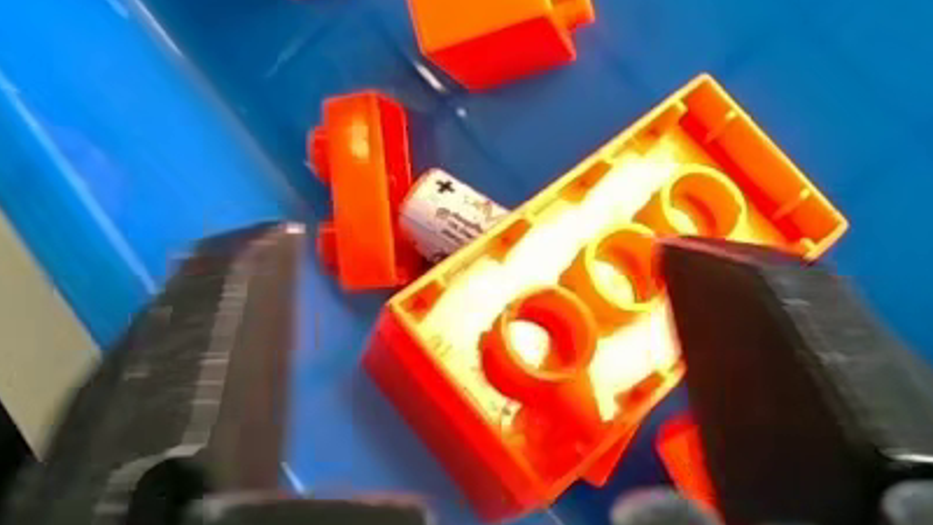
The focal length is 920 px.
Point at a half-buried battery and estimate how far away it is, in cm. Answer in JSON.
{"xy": [451, 211], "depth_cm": 14.5}
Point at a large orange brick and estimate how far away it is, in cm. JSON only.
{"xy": [602, 290], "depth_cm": 12.5}
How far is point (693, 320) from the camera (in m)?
0.112
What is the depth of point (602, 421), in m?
0.119
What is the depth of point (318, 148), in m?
0.153
